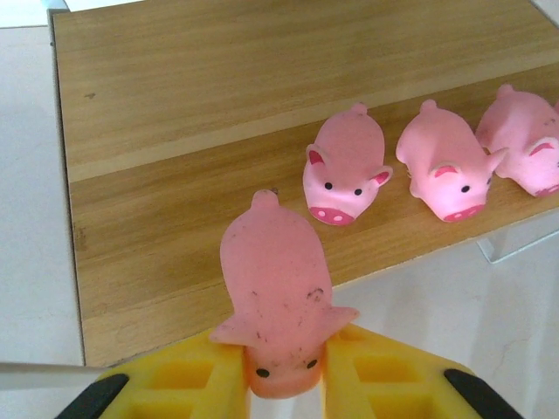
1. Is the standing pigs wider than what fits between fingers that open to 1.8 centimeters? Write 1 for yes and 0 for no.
1
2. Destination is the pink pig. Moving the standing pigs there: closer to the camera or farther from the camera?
closer
